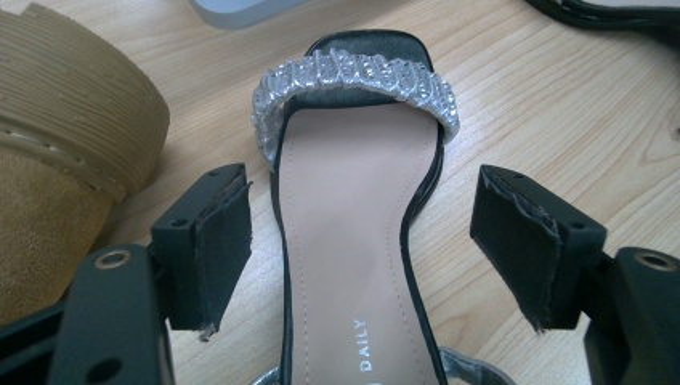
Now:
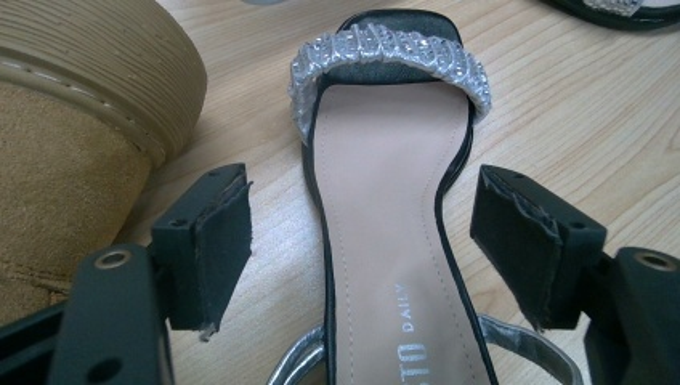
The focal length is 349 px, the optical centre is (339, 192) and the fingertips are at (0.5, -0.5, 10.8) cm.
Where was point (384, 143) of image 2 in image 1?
[351, 168]
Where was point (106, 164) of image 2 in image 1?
[55, 207]
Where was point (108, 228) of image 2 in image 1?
[60, 271]
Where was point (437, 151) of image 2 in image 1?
[405, 174]
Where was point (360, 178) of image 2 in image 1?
[325, 206]
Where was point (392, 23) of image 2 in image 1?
[358, 45]
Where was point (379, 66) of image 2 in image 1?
[342, 91]
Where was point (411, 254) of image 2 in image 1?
[373, 286]
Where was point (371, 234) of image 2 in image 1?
[333, 266]
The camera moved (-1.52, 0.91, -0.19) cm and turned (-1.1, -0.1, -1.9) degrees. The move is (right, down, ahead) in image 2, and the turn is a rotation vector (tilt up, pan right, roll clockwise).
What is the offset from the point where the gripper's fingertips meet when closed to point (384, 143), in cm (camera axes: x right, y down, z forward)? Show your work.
Same point in image 1: (351, 168)
Lens distortion: small
With the camera's turn undone = (351, 168) rotated by (1.1, 0.1, 1.9) degrees = (353, 162)
Shift in x = 353 - 384 = -31 px
Pixels from centre = 353 - 339 = 14 px
Depth = (focal length * move right - pixels from centre * move ahead) / shift = (349 * (-1.52) - 14 * (-0.19)) / (-31) = (-530.48 - (-2.66)) / (-31) = -527.82 / (-31) = 17.0 cm
Right of the camera = (x - centre x) * depth / focal length = (384 - 339) * 17.0 / 349 = 2.2 cm
Down from the camera = (y - centre y) * depth / focal length = (143 - 192) * 17.0 / 349 = -2.4 cm
From the fingertips = (right, down, depth) - fingertips = (2.2, -2.4, 17.0) - (0.5, -0.5, 10.8) = (1.7, -1.9, 6.2) cm
If I closed now, would that point be between the fingertips? no
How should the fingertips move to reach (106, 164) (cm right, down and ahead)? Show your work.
Same point in image 1: (55, 207)
Lens distortion: small
With the camera's turn undone = (55, 207) rotated by (1.1, 0.1, 1.9) degrees = (56, 191)
Shift in x = 56 - 106 = -50 px
Pixels from centre = 56 - 339 = -283 px
Depth = (focal length * move right - pixels from centre * move ahead) / shift = (349 * (-1.52) - (-283) * (-0.19)) / (-50) = (-530.48 - 53.77) / (-50) = -584.25 / (-50) = 11.7 cm
Right of the camera = (x - centre x) * depth / focal length = (106 - 339) * 11.7 / 349 = -7.8 cm
Down from the camera = (y - centre y) * depth / focal length = (164 - 192) * 11.7 / 349 = -0.9 cm
From the fingertips = (right, down, depth) - fingertips = (-7.8, -0.9, 11.7) - (0.5, -0.5, 10.8) = (-8.3, -0.4, 0.9) cm
If I closed now, would that point be between the fingertips? no
